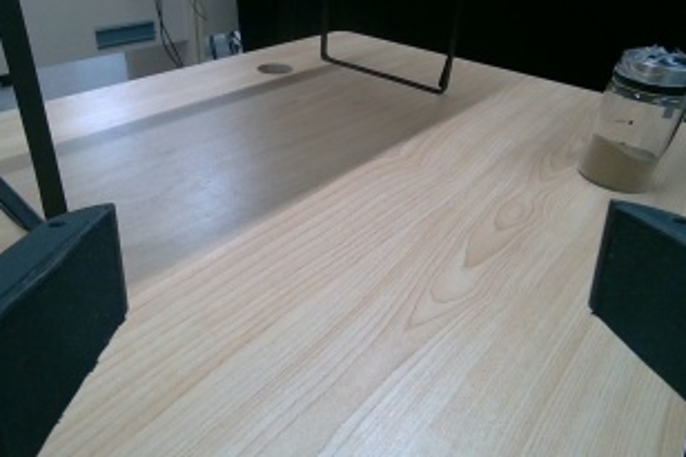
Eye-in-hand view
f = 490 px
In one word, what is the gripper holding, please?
Nothing
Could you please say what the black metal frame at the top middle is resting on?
A light wooden table
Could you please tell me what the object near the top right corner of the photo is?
A clear jar
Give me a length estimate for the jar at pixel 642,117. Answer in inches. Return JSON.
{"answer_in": 4}
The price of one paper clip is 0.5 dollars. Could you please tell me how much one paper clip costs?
One paper clip costs 0.5 dollars.
